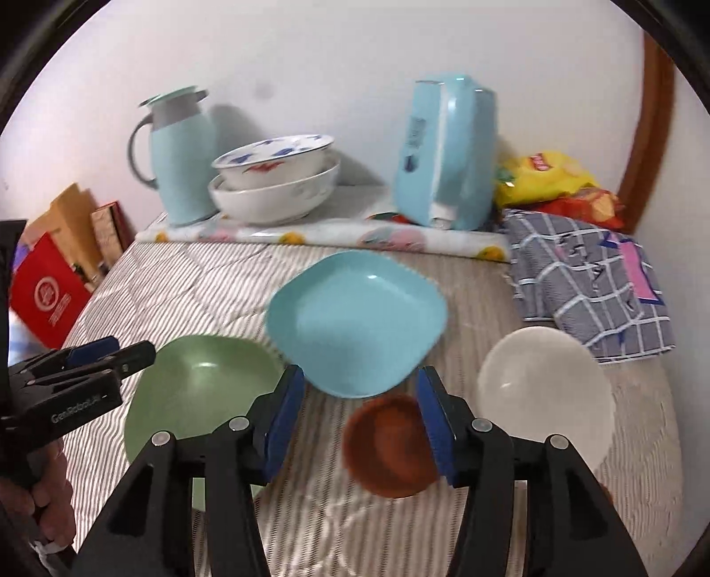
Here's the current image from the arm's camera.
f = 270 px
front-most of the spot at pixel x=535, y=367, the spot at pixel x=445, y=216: spot at pixel x=535, y=367
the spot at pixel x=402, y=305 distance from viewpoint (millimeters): 258
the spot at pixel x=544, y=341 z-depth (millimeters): 175
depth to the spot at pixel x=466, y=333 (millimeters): 248
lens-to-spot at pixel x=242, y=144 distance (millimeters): 419
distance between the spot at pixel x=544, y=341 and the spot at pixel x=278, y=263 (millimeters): 293
